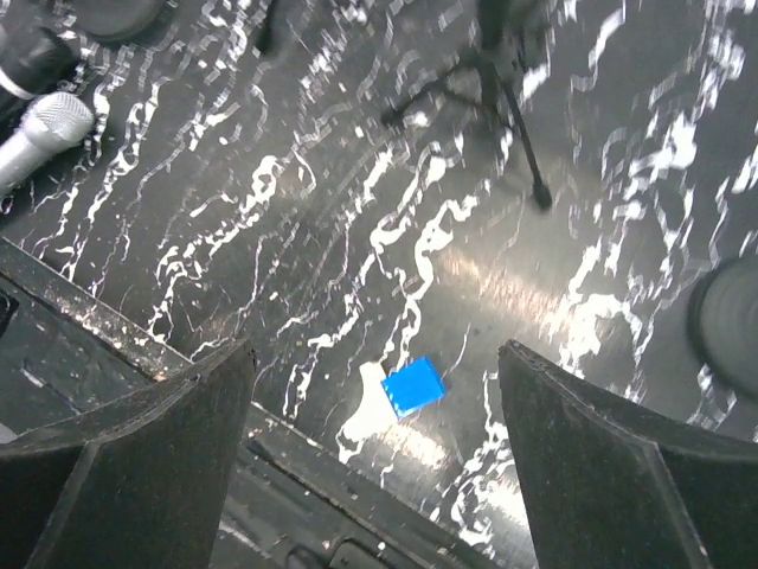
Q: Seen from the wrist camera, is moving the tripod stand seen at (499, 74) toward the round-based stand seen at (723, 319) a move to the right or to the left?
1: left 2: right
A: 2
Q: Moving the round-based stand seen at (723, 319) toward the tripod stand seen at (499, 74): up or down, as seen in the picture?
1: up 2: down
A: 1
